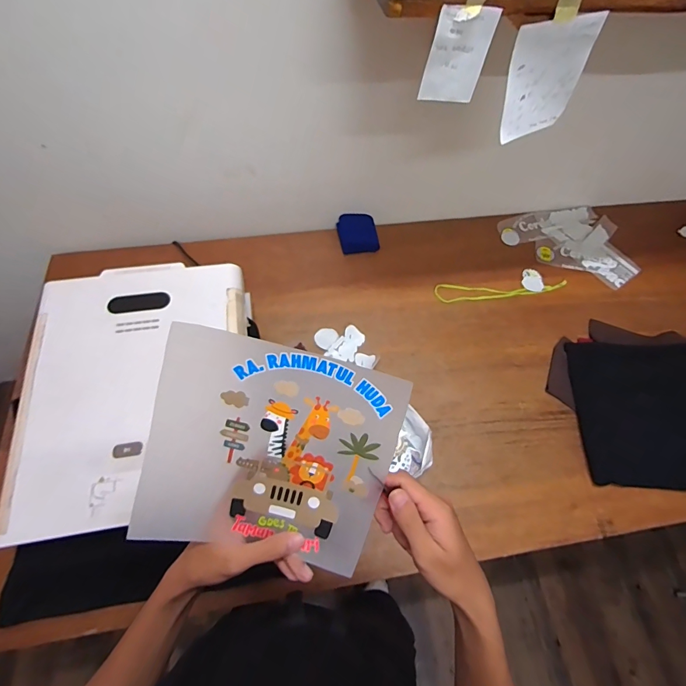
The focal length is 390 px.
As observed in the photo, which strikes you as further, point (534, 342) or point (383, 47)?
point (534, 342)

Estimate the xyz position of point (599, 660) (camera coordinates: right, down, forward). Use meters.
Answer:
(0.901, 1.114, 1.355)

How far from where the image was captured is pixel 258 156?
3.198 ft

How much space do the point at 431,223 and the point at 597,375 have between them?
62.8cm

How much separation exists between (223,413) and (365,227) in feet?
2.993

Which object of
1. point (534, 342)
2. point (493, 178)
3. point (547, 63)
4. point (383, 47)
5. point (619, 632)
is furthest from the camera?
point (619, 632)

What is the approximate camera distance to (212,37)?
0.744 metres

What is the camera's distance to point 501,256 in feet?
3.764

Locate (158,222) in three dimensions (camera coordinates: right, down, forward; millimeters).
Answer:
(-492, -322, 1034)

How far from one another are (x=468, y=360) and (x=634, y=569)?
4.204 ft

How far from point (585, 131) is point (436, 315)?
715mm

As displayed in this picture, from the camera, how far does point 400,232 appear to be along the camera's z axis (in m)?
1.171

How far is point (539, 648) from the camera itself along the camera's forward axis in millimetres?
1357

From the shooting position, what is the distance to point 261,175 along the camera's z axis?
101.3 cm

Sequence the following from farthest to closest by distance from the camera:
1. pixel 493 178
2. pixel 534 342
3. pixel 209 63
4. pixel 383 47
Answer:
pixel 493 178 > pixel 534 342 > pixel 383 47 > pixel 209 63

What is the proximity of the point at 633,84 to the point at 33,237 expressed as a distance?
1.946 m

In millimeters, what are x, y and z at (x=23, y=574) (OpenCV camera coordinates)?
(-548, 397, 662)

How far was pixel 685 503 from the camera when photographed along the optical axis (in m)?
0.833

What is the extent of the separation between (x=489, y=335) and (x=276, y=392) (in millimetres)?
802

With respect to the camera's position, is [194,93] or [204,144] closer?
[194,93]

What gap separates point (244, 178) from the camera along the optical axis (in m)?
0.997

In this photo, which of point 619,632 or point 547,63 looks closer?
point 547,63

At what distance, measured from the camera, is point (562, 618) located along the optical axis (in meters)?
1.414
